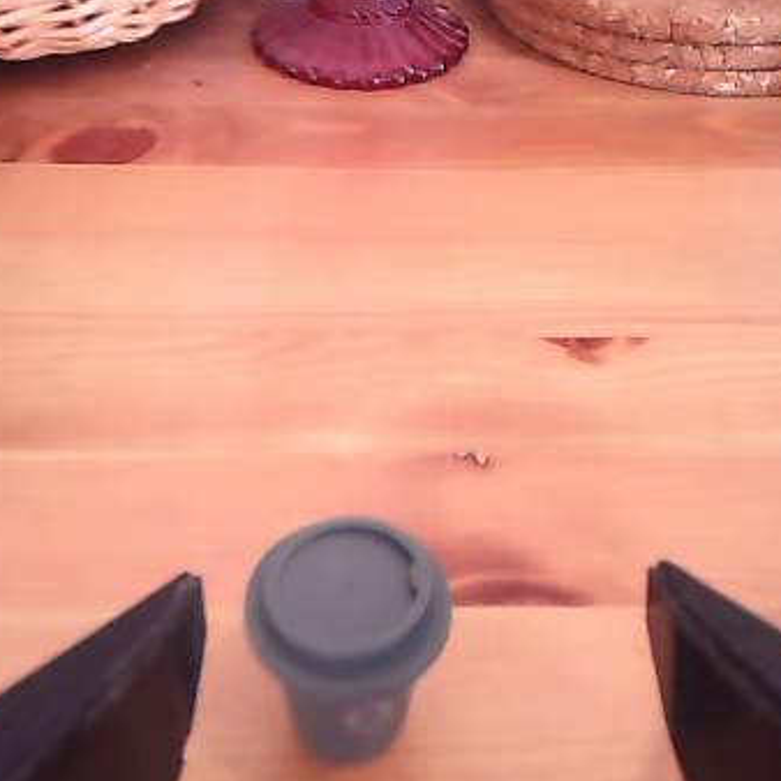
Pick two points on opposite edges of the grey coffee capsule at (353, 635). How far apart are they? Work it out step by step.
True size ≈ 3.4 cm
Endpoints: (275, 676), (449, 586)
Size in pixels = √((449 − 275)² + (676 − 586)²) = 196 px
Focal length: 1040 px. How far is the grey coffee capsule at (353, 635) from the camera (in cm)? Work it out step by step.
Distance = focal length × true size ÷ size in pixels = 1040 × 3.4 ÷ 196 = 18.0 cm
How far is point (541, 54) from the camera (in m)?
0.44
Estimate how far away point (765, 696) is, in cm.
9.6
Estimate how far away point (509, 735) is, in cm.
20.6
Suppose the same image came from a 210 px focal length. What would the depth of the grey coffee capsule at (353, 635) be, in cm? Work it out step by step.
Distance = focal length × true size ÷ size in pixels = 210 × 3.4 ÷ 196 = 3.6 cm
